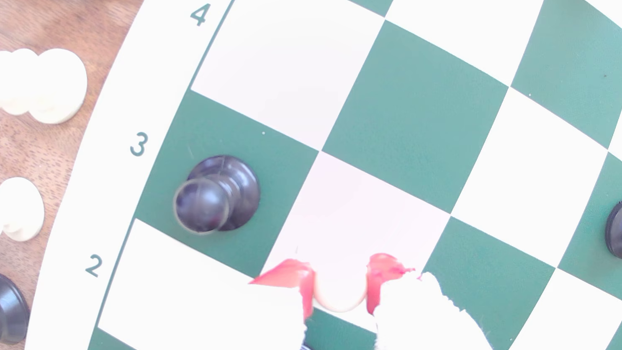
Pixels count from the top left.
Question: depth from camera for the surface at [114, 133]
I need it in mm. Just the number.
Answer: 126

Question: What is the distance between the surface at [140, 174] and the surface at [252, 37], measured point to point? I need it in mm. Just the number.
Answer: 45

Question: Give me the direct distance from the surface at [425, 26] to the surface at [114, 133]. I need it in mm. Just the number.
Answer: 84

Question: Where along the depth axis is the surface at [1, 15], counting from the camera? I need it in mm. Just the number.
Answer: 124

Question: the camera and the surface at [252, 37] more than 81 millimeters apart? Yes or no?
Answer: yes

